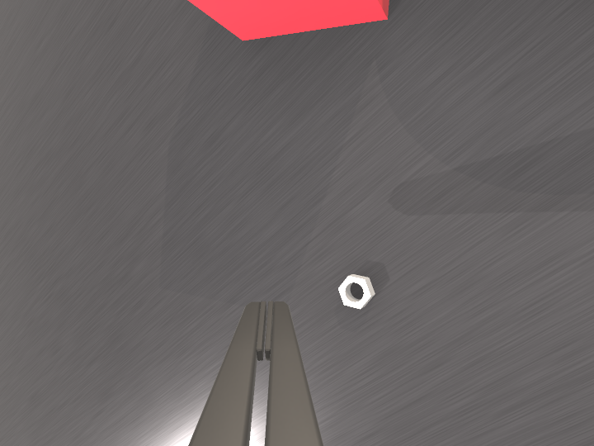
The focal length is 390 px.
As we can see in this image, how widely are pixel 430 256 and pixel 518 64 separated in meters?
0.059

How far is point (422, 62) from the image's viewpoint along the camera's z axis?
0.399 ft

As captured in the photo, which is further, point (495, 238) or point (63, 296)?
point (63, 296)

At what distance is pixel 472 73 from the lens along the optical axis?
0.378 ft

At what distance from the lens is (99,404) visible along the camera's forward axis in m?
0.187

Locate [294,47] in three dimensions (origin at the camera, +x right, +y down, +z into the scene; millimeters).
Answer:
(-1, -63, 142)

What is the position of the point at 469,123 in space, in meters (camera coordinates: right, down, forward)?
(0.050, -0.029, 0.116)

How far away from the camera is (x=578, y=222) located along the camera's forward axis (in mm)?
104

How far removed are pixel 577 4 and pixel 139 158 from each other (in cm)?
16.4

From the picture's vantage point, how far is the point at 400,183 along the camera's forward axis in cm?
12.4

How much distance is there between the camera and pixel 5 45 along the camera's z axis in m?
0.225

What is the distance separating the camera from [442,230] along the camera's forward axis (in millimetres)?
119

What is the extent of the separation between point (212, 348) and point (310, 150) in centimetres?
8.7

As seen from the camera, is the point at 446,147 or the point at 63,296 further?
the point at 63,296

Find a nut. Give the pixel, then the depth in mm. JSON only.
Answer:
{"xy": [348, 296], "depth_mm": 128}

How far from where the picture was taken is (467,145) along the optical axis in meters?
0.116

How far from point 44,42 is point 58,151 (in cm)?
6.0
